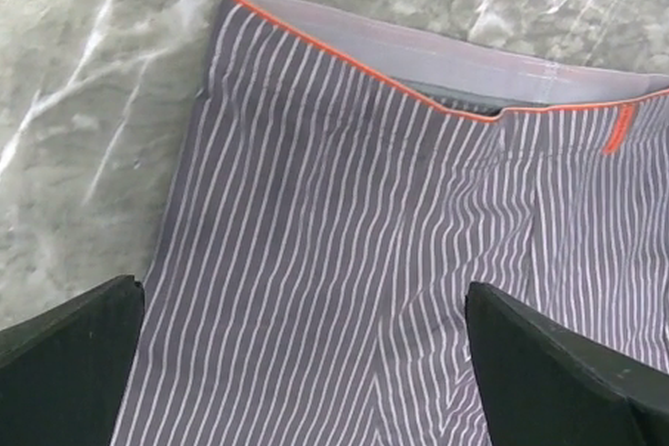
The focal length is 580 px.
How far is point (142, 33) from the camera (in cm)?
20.9
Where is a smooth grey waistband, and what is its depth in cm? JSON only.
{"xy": [395, 50], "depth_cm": 25.2}
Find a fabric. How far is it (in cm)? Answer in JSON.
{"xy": [303, 398], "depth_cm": 28.3}
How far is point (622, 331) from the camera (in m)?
0.373
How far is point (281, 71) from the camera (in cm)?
23.4
